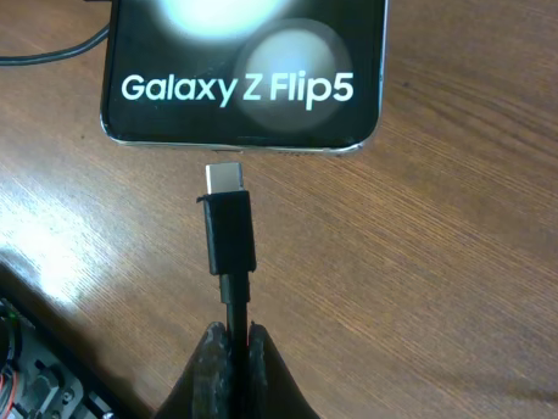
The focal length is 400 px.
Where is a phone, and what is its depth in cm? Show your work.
Position in the image: (244, 59)
Opposite edges: (106, 59), (383, 67)
Size in the image = √((383 − 106)² + (67 − 59)²) = 277 px
Physical size ≈ 7.0 cm
Depth = focal length × physical size / size in the image = 400 × 7.0 / 277 = 10.1 cm
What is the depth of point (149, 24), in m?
0.103
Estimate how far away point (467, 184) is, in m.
0.292
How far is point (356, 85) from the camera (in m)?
0.090
